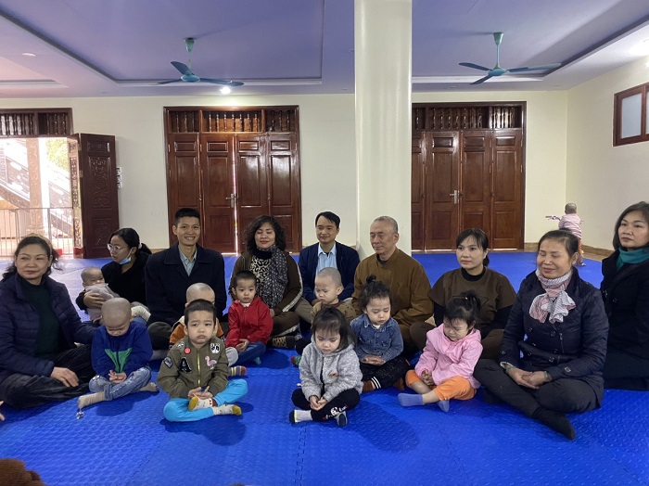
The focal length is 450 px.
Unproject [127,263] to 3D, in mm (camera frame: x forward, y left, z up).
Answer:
(3852, 1687, -179)

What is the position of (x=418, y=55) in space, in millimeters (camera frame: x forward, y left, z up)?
(7711, -1613, 3218)

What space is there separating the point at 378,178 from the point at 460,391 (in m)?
1.93

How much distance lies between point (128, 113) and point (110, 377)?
8490 millimetres

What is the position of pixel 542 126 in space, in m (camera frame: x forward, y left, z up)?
(9.88, -4.79, 2.55)

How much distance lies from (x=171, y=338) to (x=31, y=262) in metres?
0.95

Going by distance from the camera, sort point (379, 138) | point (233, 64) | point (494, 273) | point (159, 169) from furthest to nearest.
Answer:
point (159, 169), point (233, 64), point (379, 138), point (494, 273)

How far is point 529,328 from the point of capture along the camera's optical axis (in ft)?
8.55

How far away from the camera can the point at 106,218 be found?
377 inches

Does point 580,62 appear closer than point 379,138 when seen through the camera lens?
No

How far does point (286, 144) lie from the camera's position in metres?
9.88

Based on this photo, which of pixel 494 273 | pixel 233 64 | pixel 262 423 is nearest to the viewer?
pixel 262 423

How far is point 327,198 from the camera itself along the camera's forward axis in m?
10.0

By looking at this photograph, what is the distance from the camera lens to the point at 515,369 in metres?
2.50

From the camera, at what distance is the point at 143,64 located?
7922 millimetres

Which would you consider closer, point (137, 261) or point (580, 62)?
point (137, 261)

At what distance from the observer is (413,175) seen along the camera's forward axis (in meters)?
9.80

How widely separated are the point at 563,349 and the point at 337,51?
595 centimetres

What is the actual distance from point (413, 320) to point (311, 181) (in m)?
7.05

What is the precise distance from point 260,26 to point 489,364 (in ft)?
18.5

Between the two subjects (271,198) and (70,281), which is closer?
(70,281)

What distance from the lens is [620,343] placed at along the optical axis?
2789 millimetres

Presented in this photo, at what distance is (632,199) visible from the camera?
7.75m
